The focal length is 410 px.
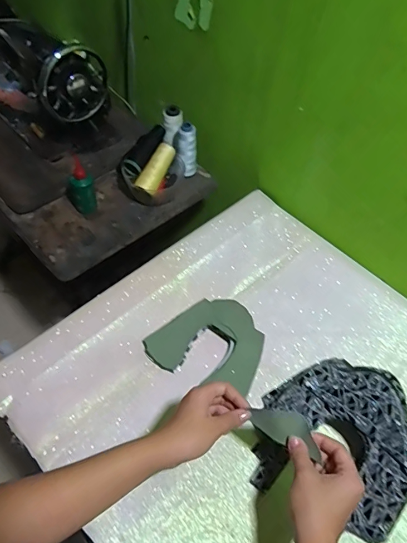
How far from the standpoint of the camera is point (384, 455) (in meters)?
0.502

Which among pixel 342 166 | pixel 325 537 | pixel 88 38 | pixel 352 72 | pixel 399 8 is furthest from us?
pixel 88 38

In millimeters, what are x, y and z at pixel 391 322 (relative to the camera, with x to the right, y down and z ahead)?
(315, 85, 689)

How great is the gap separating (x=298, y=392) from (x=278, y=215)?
38.2 cm

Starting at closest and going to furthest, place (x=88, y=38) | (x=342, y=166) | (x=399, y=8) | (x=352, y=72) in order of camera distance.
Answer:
(x=399, y=8)
(x=352, y=72)
(x=342, y=166)
(x=88, y=38)

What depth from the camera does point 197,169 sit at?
34.87 inches

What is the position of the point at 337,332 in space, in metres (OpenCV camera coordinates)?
(0.221, 0.101, 0.677)

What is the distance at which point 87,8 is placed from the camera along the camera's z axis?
0.974 meters

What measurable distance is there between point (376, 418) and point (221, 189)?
0.562 metres

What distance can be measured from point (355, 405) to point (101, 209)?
56.5cm

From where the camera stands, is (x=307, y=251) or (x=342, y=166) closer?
(x=342, y=166)

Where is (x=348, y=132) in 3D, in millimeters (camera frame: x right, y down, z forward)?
(228, -217, 643)

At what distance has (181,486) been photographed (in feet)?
1.745

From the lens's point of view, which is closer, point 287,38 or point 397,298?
point 287,38

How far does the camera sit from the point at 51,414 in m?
0.575

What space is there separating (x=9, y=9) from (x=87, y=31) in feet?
0.648

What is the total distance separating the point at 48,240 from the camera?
755 millimetres

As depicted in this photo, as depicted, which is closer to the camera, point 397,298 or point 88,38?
point 397,298

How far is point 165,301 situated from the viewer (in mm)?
690

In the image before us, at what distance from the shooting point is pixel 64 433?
560 millimetres

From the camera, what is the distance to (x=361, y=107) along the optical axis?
1.965 ft

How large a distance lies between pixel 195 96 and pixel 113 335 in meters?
0.535

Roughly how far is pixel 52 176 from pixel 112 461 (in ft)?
2.007
